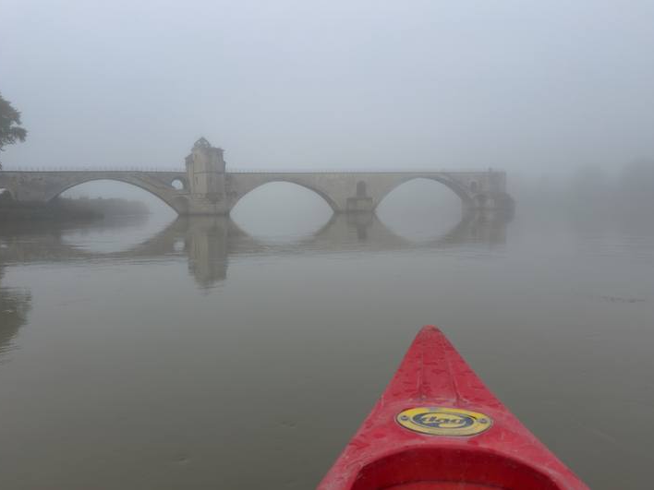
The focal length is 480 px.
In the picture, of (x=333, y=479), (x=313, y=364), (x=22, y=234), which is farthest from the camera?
(x=22, y=234)

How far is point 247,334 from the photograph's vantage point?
20.8 ft

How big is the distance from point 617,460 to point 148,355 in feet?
15.2

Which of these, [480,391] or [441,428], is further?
[480,391]

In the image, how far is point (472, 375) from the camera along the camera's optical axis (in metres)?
3.51

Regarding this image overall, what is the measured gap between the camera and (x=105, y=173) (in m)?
42.6

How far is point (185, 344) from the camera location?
5920 millimetres

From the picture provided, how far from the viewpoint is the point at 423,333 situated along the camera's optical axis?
13.3 ft

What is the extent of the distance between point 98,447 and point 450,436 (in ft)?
8.43

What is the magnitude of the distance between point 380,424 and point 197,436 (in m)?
1.59

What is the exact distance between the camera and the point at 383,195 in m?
55.0

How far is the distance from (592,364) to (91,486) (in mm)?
4854

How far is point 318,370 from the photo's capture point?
4.99m

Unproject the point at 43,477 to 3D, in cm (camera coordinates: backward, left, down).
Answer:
(-315, 188, 154)

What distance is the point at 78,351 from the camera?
18.7 feet

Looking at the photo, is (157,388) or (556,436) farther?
(157,388)

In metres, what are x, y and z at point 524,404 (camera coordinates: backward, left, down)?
(-4.21, -1.72, 1.39)

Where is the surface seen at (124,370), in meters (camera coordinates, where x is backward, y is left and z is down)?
(-5.07, 2.16, 1.34)

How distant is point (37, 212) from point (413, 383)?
1494 inches

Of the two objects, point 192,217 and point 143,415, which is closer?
point 143,415

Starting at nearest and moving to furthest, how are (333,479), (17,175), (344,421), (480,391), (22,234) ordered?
(333,479) → (480,391) → (344,421) → (22,234) → (17,175)

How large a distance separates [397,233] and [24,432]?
21.5m

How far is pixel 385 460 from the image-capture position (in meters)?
2.46
